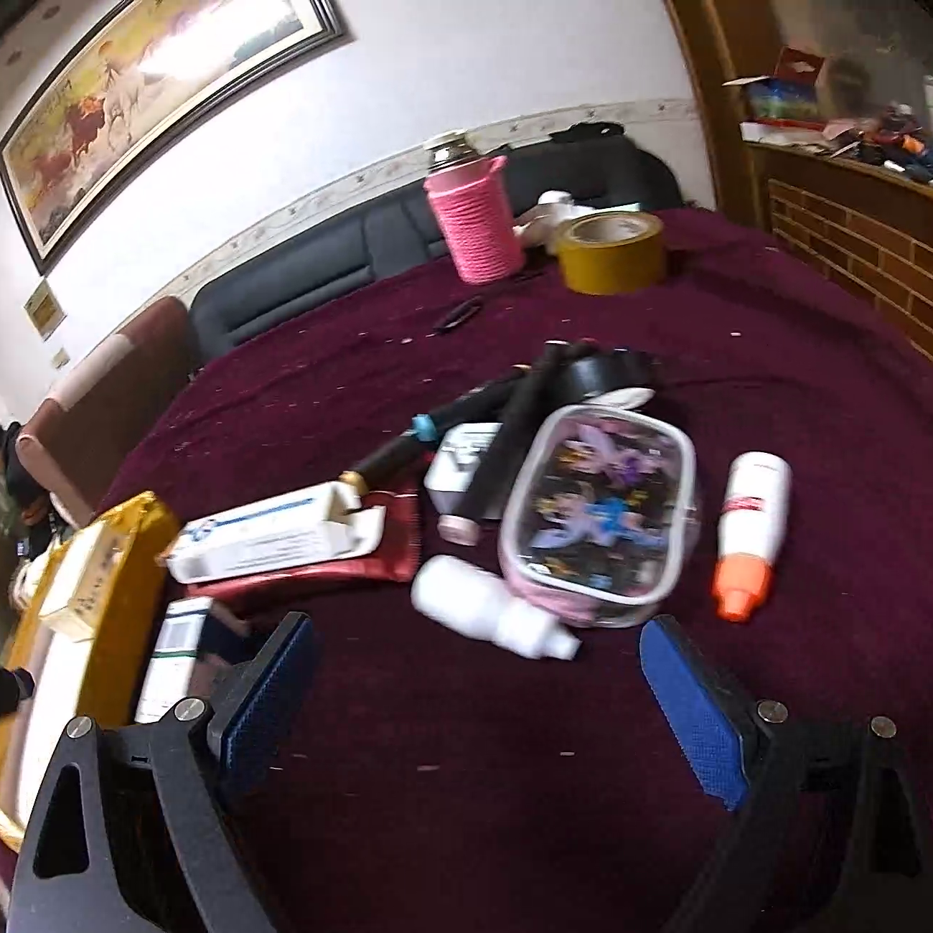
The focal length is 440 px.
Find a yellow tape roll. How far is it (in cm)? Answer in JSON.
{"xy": [612, 252], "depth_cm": 32.8}
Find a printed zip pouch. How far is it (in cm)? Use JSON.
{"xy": [598, 503], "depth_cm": 16.8}
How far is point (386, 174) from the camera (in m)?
1.275
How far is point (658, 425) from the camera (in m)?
0.192
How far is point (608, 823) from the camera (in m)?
0.110
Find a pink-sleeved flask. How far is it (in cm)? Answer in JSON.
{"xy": [476, 219], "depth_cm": 40.3}
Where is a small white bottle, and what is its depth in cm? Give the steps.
Location: (486, 607)
Edges: (483, 640), (509, 587)
Size in pixels = sqrt((509 - 483)^2 + (640 - 587)^2) = 59 px
Physical size: about 2.3 cm
Distance from the camera = focal length * physical size / size in pixels = 440 * 2.3 / 59 = 17.2 cm
